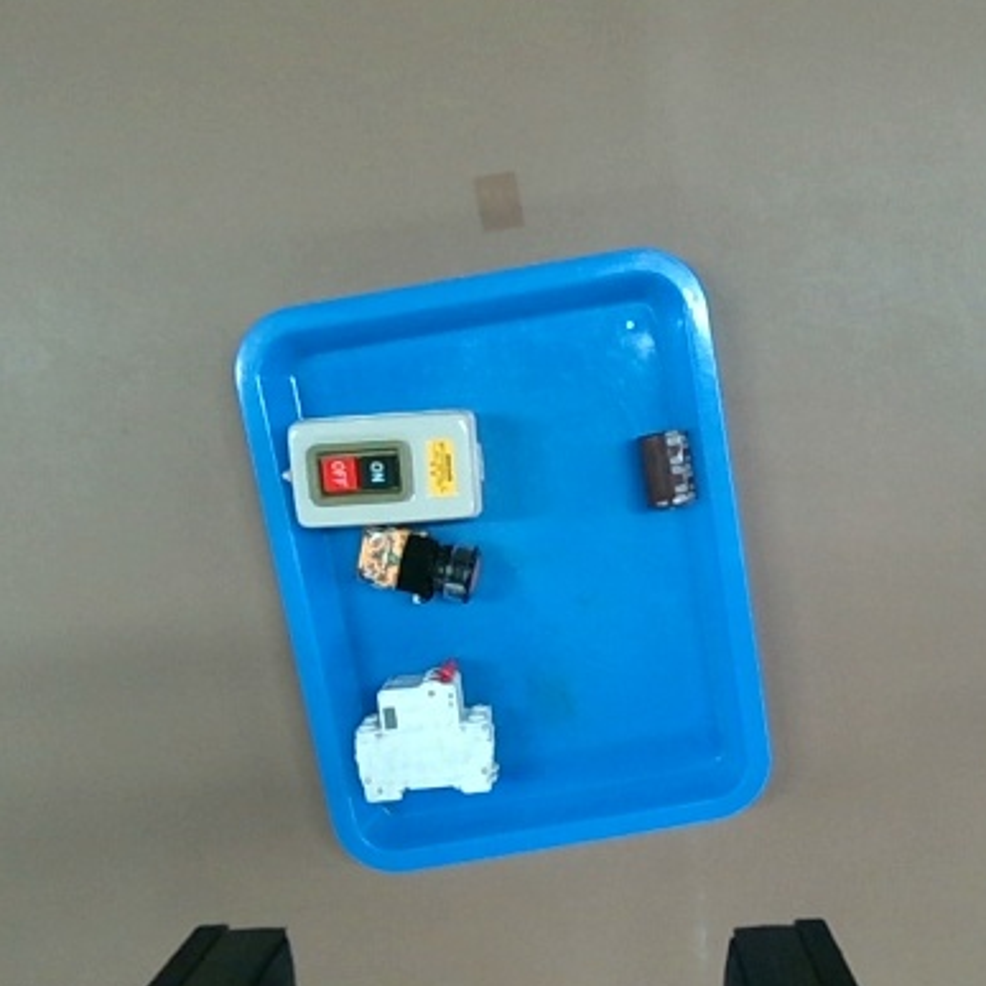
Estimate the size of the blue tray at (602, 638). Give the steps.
Real span ≈ 33.1 cm
Edge pixels: (461, 281), (555, 844)
Apparent span = √((555 − 461)² + (844 − 281)²) = 571 px
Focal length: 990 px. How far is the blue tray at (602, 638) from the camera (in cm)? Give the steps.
Distance from the camera = focal length × real span ÷ apparent span = 990 × 33.1 ÷ 571 = 57.4 cm
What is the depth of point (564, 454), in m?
0.583
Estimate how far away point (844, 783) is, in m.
0.622
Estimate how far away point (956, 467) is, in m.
0.589
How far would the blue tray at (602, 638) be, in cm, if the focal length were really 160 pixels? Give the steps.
Distance from the camera = focal length × real span ÷ apparent span = 160 × 33.1 ÷ 571 = 9.3 cm
